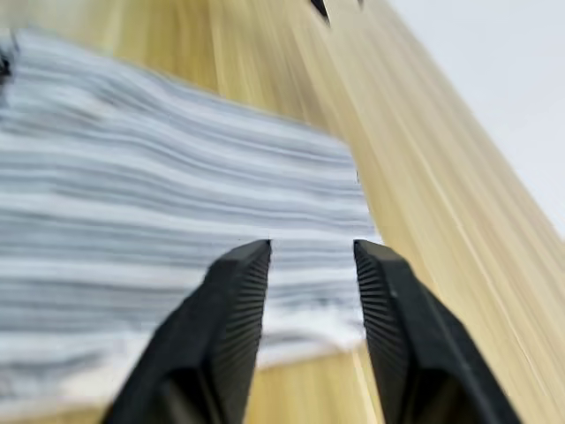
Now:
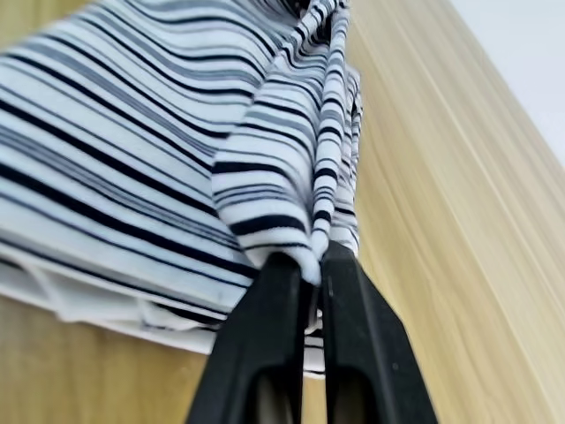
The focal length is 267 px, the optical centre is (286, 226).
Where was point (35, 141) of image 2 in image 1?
[144, 195]
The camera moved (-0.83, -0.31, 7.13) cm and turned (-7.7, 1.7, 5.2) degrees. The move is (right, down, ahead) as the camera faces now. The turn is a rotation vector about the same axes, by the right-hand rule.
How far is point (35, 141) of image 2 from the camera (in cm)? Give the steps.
Match in image 1: (144, 195)
Lens distortion: small
With the camera's turn undone = (144, 195) rotated by (7.7, -1.7, -5.2) degrees = (126, 171)
Shift in x = 126 - 35 = 91 px
Pixels from centre = 126 - 286 = -160 px
Depth = (focal length * move right - pixels from centre * move ahead) / shift = (267 * (-0.83) - (-160) * 7.13) / 91 = (-221.61 - (-1140.8)) / 91 = 919.19 / 91 = 10.1 cm
